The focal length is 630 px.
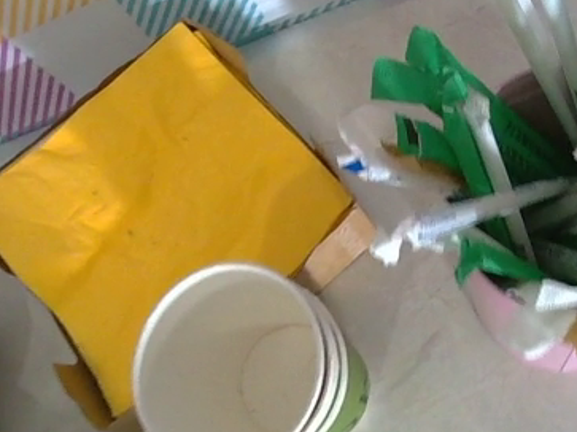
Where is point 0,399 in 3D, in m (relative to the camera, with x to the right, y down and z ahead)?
(-0.213, 0.136, 0.471)

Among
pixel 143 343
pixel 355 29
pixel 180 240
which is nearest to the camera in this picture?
pixel 143 343

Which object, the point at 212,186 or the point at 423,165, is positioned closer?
the point at 423,165

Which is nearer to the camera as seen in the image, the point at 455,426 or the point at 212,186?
the point at 455,426

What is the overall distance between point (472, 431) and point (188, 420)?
0.552 ft

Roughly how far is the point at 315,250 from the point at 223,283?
0.306 ft

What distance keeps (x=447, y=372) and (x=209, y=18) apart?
1.048 ft

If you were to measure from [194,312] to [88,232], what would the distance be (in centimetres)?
17.3

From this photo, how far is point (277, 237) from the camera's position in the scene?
39.5 centimetres

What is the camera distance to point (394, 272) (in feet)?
1.31

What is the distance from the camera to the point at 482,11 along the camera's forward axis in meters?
0.45

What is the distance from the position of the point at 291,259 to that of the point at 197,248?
68 mm

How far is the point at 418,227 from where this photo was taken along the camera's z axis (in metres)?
0.16

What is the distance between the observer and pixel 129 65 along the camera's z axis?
460 mm

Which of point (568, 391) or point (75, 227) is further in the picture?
point (75, 227)

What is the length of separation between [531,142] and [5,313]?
1.357 ft

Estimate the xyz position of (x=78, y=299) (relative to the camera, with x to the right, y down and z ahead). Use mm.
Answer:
(-141, 57, 431)

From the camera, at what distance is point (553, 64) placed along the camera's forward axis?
0.23 m

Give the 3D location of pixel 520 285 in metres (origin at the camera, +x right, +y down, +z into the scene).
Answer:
(0.081, 0.024, 0.213)

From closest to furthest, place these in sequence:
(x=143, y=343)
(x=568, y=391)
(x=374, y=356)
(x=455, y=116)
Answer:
(x=455, y=116) < (x=143, y=343) < (x=568, y=391) < (x=374, y=356)

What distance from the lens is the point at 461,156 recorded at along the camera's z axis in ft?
0.70

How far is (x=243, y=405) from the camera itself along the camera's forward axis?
34.1 cm

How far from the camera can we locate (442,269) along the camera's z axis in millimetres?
391
